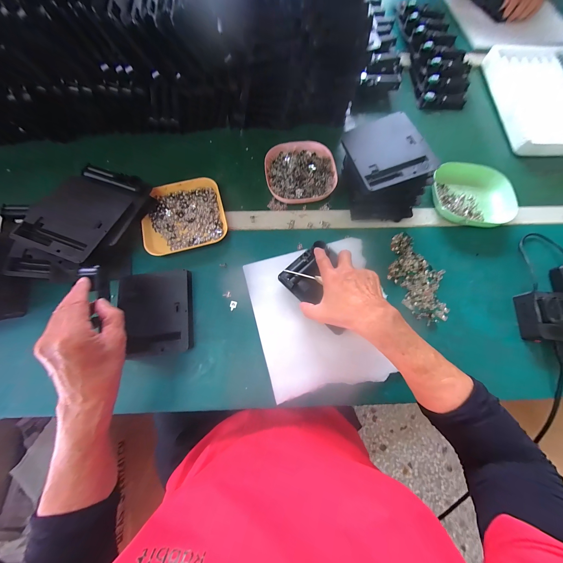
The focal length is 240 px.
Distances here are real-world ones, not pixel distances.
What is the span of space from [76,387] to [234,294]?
0.229m

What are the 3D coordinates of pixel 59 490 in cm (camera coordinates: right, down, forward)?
(-22.6, 21.3, 24.5)

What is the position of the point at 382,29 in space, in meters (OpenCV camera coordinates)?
(0.236, -0.587, 0.559)

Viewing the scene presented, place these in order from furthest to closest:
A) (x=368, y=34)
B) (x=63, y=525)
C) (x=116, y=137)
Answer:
(x=116, y=137) → (x=368, y=34) → (x=63, y=525)

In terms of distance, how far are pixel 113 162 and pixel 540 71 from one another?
996 millimetres

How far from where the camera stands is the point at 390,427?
39.74 inches

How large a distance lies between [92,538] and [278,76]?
2.323 feet

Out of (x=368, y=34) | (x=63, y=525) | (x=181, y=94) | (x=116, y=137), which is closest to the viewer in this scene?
(x=63, y=525)

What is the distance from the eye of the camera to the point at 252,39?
39.0 centimetres

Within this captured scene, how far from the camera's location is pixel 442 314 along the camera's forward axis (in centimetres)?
40.7

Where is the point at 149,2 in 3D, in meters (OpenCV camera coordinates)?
(-0.193, -0.407, 0.350)

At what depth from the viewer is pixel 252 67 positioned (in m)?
0.425

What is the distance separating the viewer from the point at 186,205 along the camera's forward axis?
0.458 meters

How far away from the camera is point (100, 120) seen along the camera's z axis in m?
0.497

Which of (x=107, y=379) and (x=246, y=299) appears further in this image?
(x=246, y=299)

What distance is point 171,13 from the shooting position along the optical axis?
1.128 feet

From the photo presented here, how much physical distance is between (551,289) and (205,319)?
599mm

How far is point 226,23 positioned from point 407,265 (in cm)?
48.4

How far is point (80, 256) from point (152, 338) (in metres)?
0.159

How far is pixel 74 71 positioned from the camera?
0.408 m

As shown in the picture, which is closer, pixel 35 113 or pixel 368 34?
pixel 368 34

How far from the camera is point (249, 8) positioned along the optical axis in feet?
1.185

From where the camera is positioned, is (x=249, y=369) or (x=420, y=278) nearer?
(x=249, y=369)
